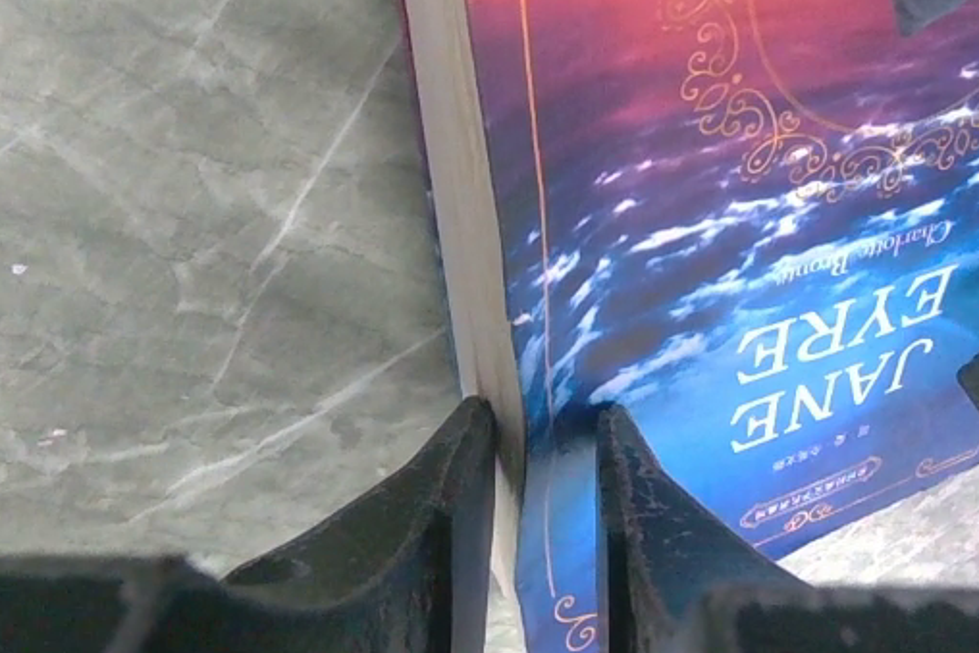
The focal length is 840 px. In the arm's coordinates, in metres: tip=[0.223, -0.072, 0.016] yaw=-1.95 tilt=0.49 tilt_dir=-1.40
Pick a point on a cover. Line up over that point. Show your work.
Cover: pixel (831, 47)
Spot straight below the gripper: (512, 352)
Gap right in the picture: about 0.042 m
Gap up in the picture: about 0.063 m
Picture right, in the arm's axes = (cos(yaw), sin(yaw)) = (cos(-1.95), sin(-1.95)) = (-0.370, -0.929)
Picture up, in the arm's axes = (-sin(yaw), cos(yaw)) = (0.929, -0.370)
Move = gap right * picture right + gap up * picture up = 0.042 * (-0.370, -0.929) + 0.063 * (0.929, -0.370) = (0.043, -0.062) m
Target = tip + move = (0.223, -0.072) + (0.043, -0.062) = (0.266, -0.134) m
Distance to move = sqrt(0.043^2 + (-0.062)^2) = 0.075 m
Lined up already (within 0.02 m)? 0.075 >= 0.02, so no
